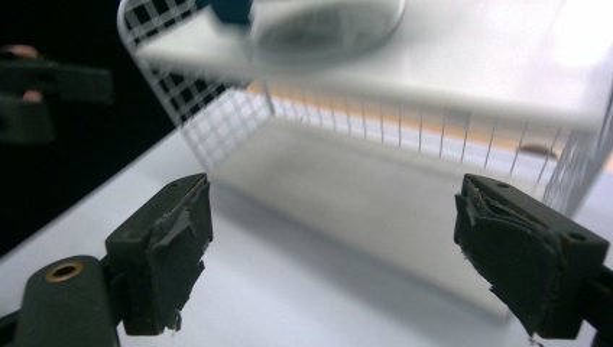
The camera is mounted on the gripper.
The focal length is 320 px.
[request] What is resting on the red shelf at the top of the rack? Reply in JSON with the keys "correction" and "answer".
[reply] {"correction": "The top shelf is white, not red.", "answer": "A blurry, pale rounded object and something dark blue are on it."}
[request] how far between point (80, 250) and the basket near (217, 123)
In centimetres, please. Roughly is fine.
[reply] approx. 28cm
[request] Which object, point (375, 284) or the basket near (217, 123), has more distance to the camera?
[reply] the basket near (217, 123)
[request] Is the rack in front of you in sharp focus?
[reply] No, the rack looks blurry.
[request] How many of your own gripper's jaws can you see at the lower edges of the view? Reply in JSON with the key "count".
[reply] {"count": 2}
